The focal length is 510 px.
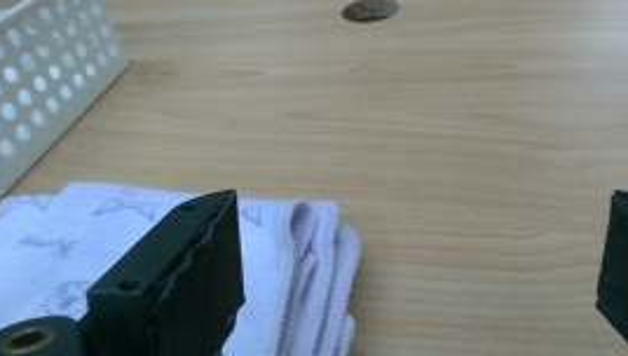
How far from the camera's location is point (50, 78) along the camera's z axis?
341mm

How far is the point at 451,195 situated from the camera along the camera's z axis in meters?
0.25

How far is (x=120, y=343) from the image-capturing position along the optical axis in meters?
0.07

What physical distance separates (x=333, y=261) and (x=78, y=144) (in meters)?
0.22

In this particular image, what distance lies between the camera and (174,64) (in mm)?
412

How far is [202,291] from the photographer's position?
0.268 feet

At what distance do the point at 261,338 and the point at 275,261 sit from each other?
0.115 ft

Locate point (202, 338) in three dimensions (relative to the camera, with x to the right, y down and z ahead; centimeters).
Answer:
(-1.7, 2.5, 8.1)

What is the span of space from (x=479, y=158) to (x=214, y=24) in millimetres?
290

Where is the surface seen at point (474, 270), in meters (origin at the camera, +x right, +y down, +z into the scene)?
(0.069, 0.040, 0.212)

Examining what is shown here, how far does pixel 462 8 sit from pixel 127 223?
307 mm

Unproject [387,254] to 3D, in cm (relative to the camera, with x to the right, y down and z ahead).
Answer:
(3.4, 3.5, 22.8)

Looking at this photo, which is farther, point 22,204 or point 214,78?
point 214,78

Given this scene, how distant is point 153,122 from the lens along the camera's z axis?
1.149ft

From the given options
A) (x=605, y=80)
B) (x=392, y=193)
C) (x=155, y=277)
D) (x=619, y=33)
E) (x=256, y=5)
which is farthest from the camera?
(x=256, y=5)

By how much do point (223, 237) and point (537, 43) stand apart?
0.32 metres

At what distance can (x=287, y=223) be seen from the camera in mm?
207

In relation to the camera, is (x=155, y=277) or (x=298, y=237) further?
(x=298, y=237)

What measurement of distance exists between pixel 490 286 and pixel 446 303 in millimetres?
20

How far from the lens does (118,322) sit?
0.221 feet

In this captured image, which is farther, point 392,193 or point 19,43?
point 19,43

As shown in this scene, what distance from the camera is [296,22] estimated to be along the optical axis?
1.429 feet

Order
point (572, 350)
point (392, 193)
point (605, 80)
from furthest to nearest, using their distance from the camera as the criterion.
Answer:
point (605, 80), point (392, 193), point (572, 350)
